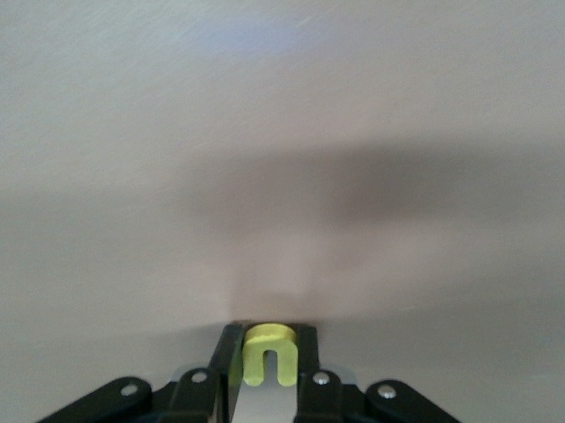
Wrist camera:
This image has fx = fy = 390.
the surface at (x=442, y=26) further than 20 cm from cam nope
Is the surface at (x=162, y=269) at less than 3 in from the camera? nope
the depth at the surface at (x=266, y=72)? 13.4 cm, roughly.
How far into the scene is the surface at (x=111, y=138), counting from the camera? Maybe 14.5 cm.
